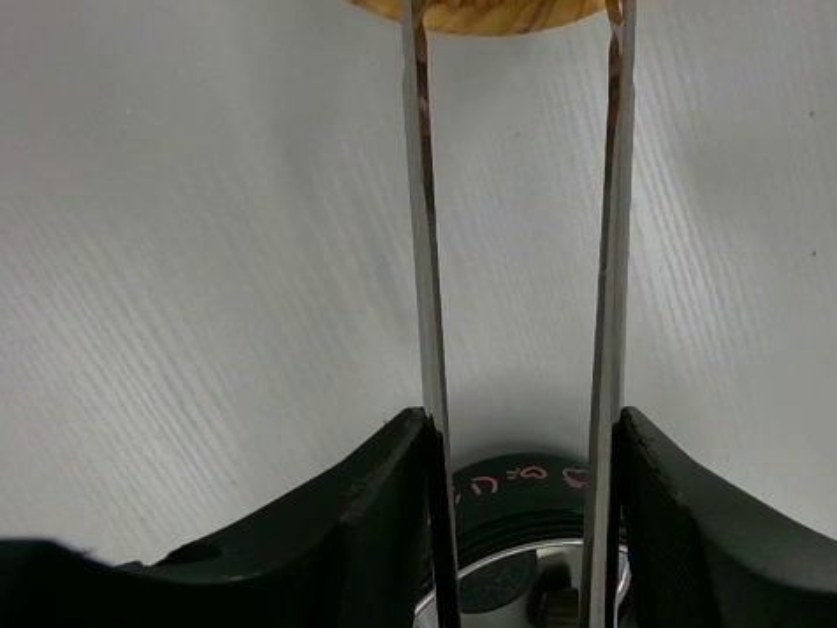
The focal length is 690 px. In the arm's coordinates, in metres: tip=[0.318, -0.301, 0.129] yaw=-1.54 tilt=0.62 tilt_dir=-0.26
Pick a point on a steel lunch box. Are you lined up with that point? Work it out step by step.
Steel lunch box: at (500, 618)
Where the gripper would land if lowered vertically: (462, 305)
Error right in the image ≈ 0.011 m
Error up in the image ≈ -0.136 m
Image right, in the arm's axes = (cos(yaw), sin(yaw)) = (cos(-1.54), sin(-1.54)) = (0.031, -1.000)
Image up, in the arm's axes = (-sin(yaw), cos(yaw)) = (1.000, 0.031)
Move = error right × image right + error up × image up = 0.011 × (0.031, -1.000) + (-0.136) × (1.000, 0.031) = (-0.136, -0.015) m
Goal = tip + move = (0.318, -0.301) + (-0.136, -0.015) = (0.182, -0.316) m
Distance to move = √((-0.136)² + (-0.015)²) = 0.137 m
Lined up (within 0.02 m)? 0.137 ≥ 0.02, so no
